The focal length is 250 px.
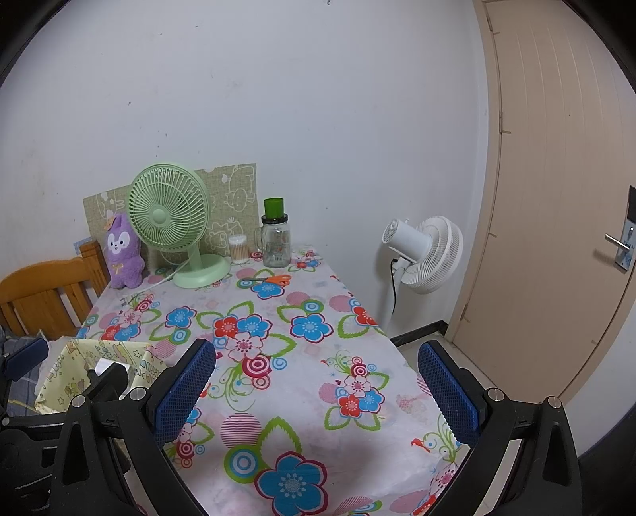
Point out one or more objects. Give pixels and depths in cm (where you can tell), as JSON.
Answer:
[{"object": "white fan", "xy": [425, 254], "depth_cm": 76.1}, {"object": "door", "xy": [557, 199]}]

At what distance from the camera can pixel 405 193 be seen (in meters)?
0.86

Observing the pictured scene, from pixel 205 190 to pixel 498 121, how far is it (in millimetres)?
1220

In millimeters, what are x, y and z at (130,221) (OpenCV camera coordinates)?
(-449, -123, 457)

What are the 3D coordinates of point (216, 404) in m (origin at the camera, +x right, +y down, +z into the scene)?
(-0.147, 0.194, 0.301)

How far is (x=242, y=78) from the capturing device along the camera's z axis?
51.3 centimetres

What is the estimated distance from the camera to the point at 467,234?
42.32 inches

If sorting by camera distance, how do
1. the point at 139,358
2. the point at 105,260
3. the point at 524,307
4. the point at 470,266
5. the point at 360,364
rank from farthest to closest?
the point at 470,266, the point at 524,307, the point at 105,260, the point at 360,364, the point at 139,358

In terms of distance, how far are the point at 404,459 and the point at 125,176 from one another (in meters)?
0.91

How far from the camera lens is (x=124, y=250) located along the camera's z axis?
0.54 meters

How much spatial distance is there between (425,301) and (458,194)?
0.59 m

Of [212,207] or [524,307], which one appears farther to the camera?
[524,307]

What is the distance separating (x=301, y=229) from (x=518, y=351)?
1.19 metres

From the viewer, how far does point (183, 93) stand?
0.48m

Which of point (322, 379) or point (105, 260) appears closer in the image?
point (322, 379)

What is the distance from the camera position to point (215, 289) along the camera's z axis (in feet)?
1.89

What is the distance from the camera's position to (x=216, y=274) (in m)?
0.62

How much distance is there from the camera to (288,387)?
338 millimetres
